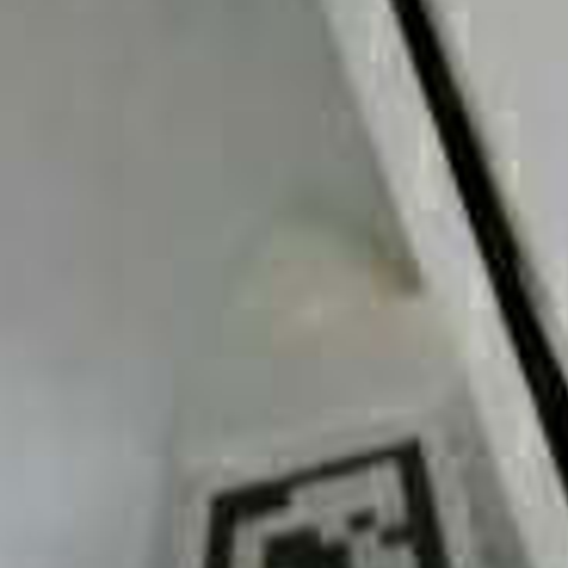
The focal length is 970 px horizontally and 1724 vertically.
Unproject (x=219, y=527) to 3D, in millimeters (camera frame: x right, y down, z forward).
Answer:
(-5, 11, 81)

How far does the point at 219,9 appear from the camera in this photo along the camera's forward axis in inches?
5.34

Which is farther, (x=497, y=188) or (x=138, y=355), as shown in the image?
(x=138, y=355)

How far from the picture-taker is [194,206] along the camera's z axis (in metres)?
0.140

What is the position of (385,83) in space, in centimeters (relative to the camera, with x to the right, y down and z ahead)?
(1.2, -1.3, 11.1)

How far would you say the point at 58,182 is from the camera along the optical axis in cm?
13.9

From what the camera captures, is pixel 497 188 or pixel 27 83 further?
pixel 27 83

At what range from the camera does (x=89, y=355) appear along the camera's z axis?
143 millimetres

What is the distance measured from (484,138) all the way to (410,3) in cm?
1.2

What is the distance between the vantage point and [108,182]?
13.9cm

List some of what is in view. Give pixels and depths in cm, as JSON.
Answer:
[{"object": "tagged leg block", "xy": [336, 558], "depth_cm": 7.7}]

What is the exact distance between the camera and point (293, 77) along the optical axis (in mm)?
137

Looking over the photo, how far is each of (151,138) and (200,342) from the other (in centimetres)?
1.8

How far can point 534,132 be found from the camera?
11.2cm

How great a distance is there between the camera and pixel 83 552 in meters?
0.148
